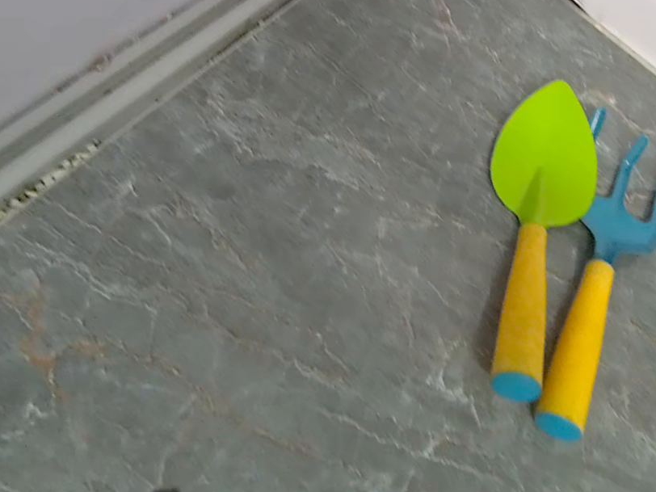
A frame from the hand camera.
<question>What's the camera depth reading for the spot at column 246, row 376?</question>
<answer>27.3 cm</answer>
<question>What is the direct line distance between the spot at column 603, row 295 and the spot at column 401, row 371?</question>
<answer>12.7 cm</answer>
<question>Depth of the spot at column 335, row 5 minus depth of the spot at column 603, row 295?</question>
<answer>7.6 cm</answer>
<question>At what distance from the camera does the spot at column 401, row 371 appear?</question>
<answer>28.3 cm</answer>
<question>Camera-to-spot at column 326, row 136 range?</question>
<answer>33.1 cm</answer>
<question>What's the depth to the spot at column 653, row 368?</question>
<answer>30.2 cm</answer>
